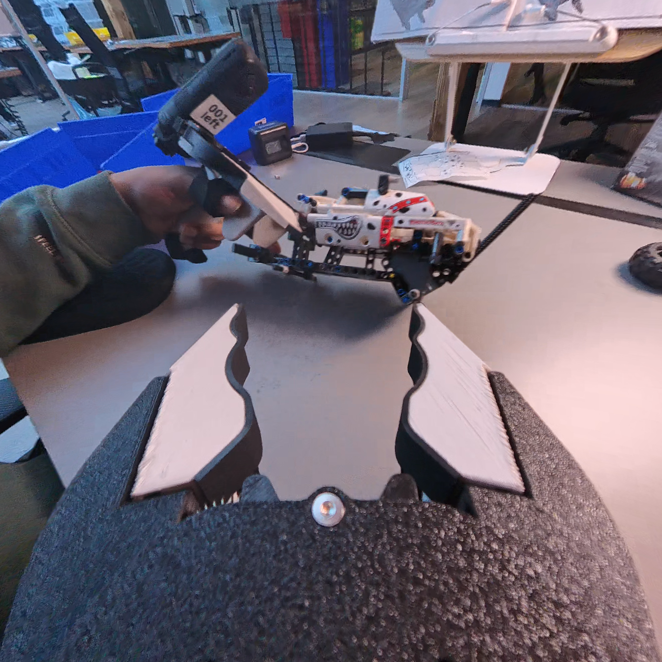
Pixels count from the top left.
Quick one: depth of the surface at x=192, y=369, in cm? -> 9.0 cm
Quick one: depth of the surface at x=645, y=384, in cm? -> 21.4 cm
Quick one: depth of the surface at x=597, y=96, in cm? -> 154.9 cm
